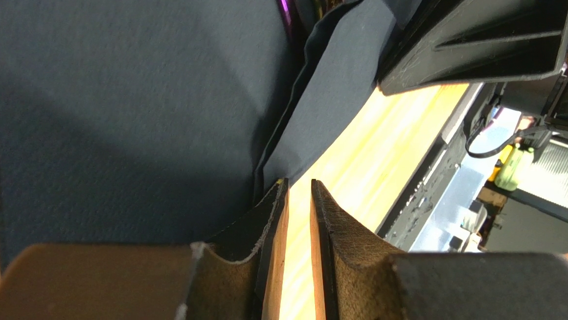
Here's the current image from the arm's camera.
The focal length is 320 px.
Operator: The gripper must shift which way to line up with the napkin at pixel (130, 99), left or right? Tell me briefly.
Robot: To center on the napkin at pixel (130, 99), the arm must translate left.
Operator: How far into the scene is the napkin at pixel (130, 99), counting from the camera? Roughly is fine. Tell me briefly.
Robot: Seen from the camera, the napkin at pixel (130, 99) lies at a depth of 8 cm.
